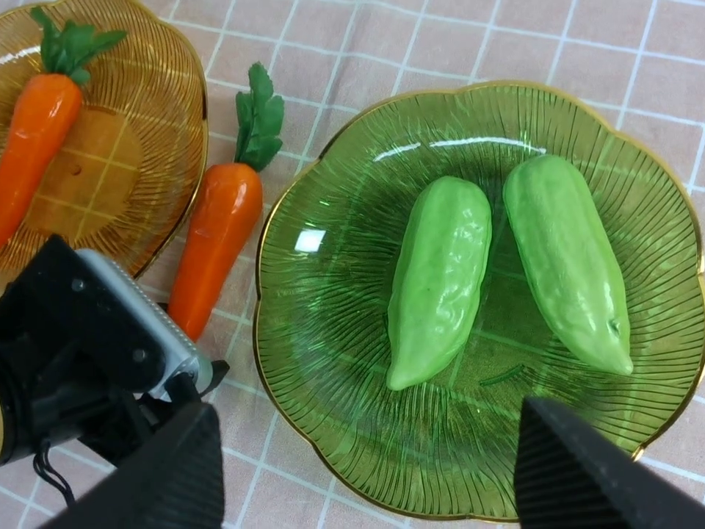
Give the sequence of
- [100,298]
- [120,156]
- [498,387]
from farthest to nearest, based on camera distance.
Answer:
[120,156] > [498,387] > [100,298]

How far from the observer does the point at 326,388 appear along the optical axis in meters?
0.397

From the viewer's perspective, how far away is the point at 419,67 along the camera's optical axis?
45.0 cm

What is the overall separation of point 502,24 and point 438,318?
212 millimetres

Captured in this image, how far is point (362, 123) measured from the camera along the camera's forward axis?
1.323 ft

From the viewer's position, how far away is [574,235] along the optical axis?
0.348 metres

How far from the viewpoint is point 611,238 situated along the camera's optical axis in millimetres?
377

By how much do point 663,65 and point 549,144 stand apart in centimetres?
9.5

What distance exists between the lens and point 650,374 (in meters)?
0.350

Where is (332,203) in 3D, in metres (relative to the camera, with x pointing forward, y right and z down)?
(0.416, -0.013, -0.038)

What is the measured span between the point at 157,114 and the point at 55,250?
21.2 cm

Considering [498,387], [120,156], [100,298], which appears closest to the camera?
[100,298]

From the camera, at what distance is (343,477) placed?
357mm

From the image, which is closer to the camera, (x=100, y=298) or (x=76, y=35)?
(x=100, y=298)

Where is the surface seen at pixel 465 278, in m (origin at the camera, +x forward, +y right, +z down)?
(0.362, 0.061, 0.007)

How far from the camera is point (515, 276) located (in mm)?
397

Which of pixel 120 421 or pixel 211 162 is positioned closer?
pixel 120 421

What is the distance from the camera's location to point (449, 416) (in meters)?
0.386

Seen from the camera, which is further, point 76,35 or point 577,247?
point 76,35

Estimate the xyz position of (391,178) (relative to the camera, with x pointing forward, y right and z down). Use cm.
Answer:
(41.7, 2.5, -5.4)

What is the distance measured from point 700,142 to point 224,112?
30.9cm

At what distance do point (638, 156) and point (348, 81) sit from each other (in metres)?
0.196

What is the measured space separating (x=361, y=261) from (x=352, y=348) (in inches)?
2.18
